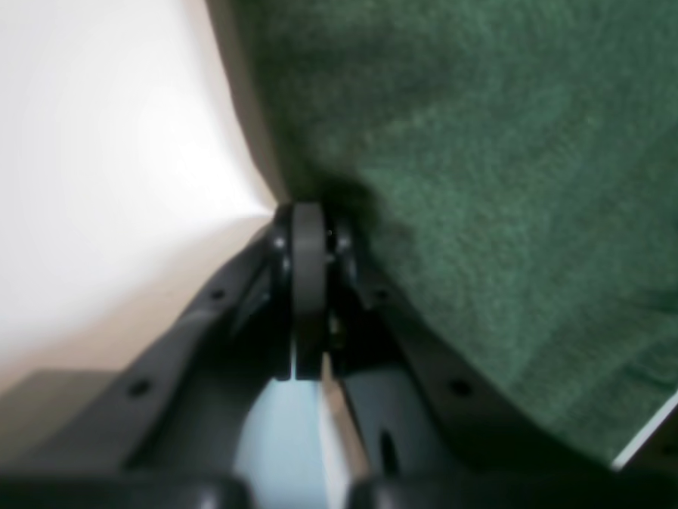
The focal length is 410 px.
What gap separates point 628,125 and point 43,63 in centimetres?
20.4

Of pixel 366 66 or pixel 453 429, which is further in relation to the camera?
pixel 366 66

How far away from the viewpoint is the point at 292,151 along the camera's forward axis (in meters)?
0.110

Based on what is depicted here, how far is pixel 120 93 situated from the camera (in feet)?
0.316

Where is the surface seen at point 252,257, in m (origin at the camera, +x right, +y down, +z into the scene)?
(-0.021, 0.001, 0.097)

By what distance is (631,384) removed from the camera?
0.634ft

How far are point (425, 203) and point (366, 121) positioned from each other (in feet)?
0.095

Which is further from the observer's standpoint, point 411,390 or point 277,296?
point 277,296

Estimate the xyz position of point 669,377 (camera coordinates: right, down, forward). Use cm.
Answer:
(15.0, 5.6, 19.8)

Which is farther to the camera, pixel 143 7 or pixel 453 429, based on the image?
pixel 143 7

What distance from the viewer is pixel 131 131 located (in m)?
0.098

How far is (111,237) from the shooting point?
0.315 feet

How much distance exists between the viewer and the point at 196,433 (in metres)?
0.067

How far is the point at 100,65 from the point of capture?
0.094 meters

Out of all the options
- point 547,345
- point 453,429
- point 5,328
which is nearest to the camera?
point 453,429

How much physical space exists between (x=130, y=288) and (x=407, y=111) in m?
0.087

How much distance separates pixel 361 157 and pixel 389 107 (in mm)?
16

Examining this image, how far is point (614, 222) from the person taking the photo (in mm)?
184

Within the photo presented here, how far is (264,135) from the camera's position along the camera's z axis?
11.0cm

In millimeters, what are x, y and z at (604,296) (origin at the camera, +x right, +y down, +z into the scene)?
(114, 18, 186)

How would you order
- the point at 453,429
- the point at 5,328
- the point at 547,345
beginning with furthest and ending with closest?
the point at 547,345
the point at 5,328
the point at 453,429

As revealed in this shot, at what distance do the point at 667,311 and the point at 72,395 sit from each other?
23.9 centimetres

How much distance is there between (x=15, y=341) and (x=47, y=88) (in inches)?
2.34
